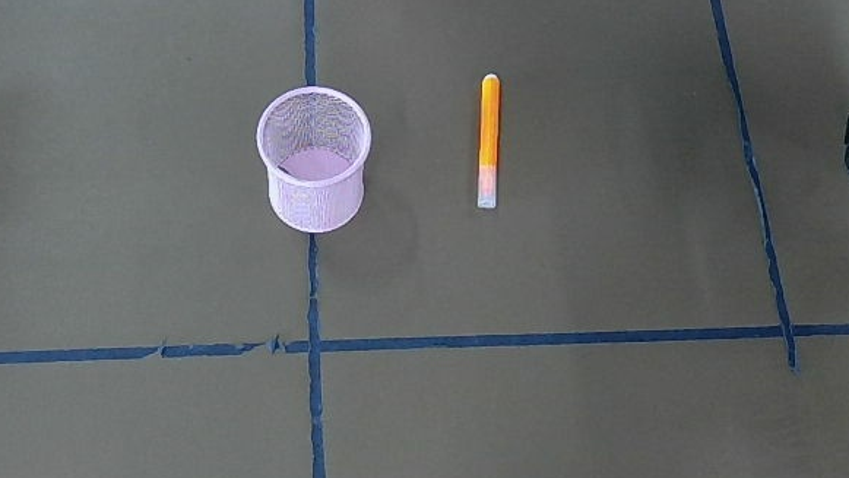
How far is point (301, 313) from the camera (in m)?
0.844
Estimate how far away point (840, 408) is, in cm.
83.3
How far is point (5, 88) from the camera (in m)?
0.923
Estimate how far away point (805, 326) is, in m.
0.860
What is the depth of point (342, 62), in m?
0.950
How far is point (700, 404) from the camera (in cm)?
82.7
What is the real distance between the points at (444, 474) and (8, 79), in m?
0.529
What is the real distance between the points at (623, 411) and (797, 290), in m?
0.198
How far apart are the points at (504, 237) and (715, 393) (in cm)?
21.7
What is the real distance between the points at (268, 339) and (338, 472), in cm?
12.5
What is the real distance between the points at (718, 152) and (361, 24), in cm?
35.4
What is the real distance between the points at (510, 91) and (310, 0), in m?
0.212
